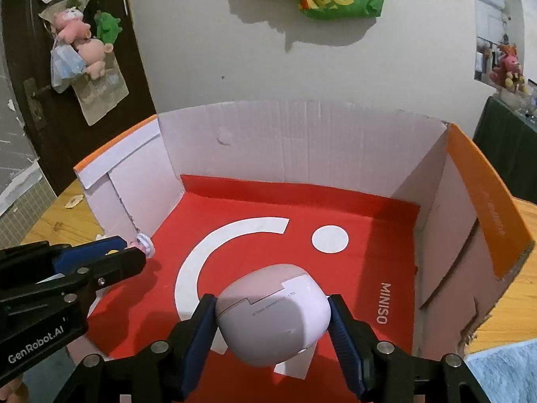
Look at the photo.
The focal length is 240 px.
the pink earbud case at <273, 313> width, estimated - 4.8 cm
closest between the pink earbud case at <273, 313> and the open cardboard box at <312, 152> - the pink earbud case
